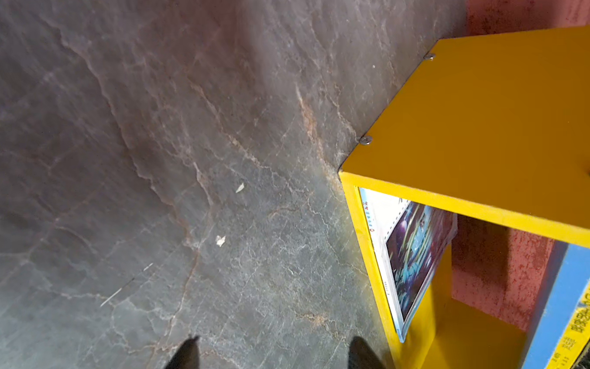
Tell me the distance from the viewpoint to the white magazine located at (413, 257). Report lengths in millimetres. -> 359
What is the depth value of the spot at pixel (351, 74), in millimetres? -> 218
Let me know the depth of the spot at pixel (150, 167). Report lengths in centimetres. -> 12.2
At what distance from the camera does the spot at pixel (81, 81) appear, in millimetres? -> 97
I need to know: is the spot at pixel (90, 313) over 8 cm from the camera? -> Yes.
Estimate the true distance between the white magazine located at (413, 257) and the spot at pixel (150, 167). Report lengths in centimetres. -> 32.3
